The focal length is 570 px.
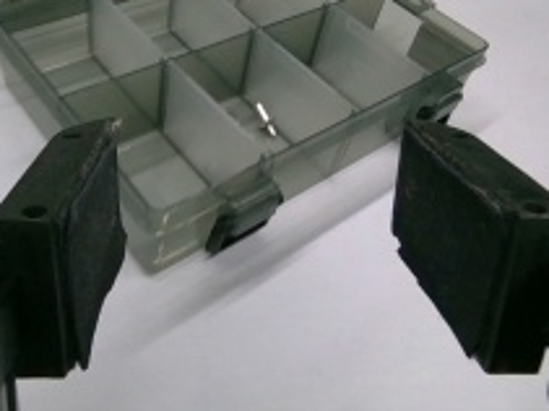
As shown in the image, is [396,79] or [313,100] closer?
[313,100]

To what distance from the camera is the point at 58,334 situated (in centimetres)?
7.4

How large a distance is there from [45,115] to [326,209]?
12.2 cm

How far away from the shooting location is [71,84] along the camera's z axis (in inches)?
10.11

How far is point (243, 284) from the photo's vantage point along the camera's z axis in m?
0.211

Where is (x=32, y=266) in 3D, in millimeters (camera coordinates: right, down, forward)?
(-31, 8, 71)

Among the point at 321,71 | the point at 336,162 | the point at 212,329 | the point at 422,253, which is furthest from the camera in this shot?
the point at 321,71

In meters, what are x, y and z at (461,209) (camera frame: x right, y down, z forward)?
(0.028, 0.000, 0.087)

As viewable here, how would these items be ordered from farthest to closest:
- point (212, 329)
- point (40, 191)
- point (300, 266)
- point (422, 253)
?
point (300, 266) > point (212, 329) > point (422, 253) > point (40, 191)

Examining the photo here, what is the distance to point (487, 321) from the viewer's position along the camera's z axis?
0.273 feet

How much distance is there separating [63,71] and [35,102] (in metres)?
0.048

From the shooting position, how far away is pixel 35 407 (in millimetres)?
167

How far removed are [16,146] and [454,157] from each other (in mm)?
194

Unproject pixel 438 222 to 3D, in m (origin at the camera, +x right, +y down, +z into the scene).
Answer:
(0.026, 0.003, 0.094)

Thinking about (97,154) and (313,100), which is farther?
(313,100)

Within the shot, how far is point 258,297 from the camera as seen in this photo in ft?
0.686

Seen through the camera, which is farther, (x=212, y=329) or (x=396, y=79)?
(x=396, y=79)

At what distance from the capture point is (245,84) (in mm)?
268

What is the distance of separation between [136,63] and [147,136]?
0.107 feet

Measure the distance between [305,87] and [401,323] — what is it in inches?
4.02

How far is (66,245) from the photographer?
0.072 meters

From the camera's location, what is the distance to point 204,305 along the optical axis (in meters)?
0.202
